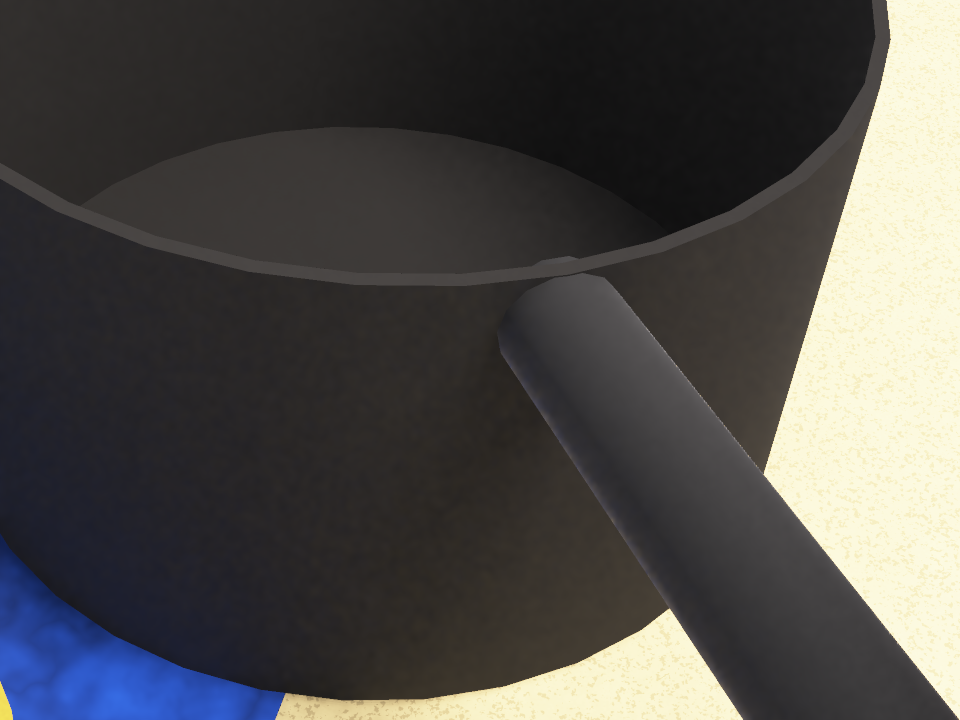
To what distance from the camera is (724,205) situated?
1.505ft

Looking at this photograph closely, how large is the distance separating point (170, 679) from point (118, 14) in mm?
172

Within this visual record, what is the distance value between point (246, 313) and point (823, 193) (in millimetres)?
109

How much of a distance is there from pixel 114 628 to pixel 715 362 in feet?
0.451

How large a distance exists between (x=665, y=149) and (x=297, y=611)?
0.584 ft

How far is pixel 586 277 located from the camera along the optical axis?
0.979ft

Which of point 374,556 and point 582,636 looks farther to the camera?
point 582,636

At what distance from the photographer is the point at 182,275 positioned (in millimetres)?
298

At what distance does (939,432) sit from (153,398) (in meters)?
0.209

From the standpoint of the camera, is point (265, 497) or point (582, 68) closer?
point (265, 497)

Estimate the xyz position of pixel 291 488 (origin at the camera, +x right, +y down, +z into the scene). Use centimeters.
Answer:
(-3.4, 2.3, 32.9)

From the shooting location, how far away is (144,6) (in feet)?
1.503

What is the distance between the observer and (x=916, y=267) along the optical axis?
0.489m

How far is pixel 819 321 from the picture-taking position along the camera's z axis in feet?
1.544

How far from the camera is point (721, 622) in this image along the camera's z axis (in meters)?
0.237

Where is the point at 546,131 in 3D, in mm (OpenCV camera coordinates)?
(18, -62, 497)

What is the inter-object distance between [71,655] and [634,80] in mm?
204

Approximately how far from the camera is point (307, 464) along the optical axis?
1.063ft

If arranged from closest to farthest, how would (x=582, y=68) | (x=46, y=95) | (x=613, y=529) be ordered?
1. (x=613, y=529)
2. (x=46, y=95)
3. (x=582, y=68)

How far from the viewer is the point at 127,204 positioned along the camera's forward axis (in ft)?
1.566

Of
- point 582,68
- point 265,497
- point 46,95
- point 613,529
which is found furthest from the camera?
point 582,68

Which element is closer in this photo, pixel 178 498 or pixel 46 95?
pixel 178 498

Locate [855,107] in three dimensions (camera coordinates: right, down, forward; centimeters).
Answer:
(6.9, -4.7, 33.9)
